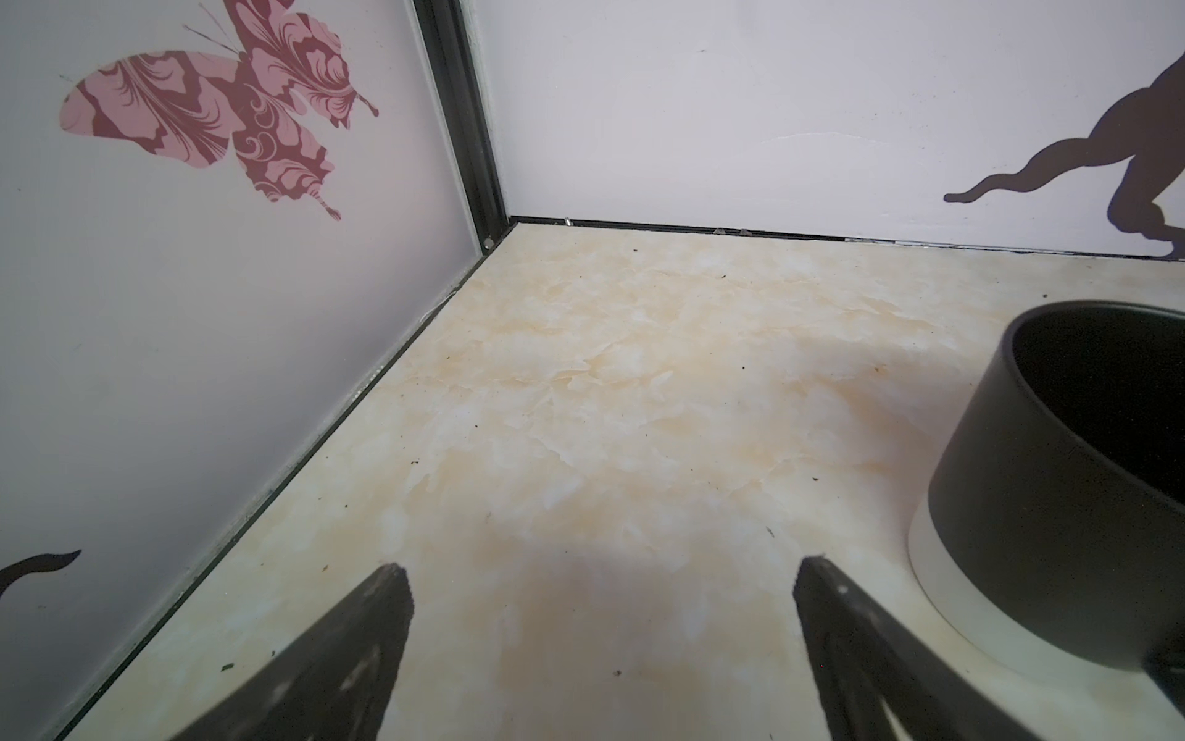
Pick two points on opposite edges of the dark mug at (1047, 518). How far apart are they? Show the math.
Physical size ≈ 12.3 cm
Opposite edges: (1047, 305), (1047, 677)
Size in pixels = 677 − 305 = 372 px
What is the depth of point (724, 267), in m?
0.367
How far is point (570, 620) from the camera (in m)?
0.176
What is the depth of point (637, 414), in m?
0.255
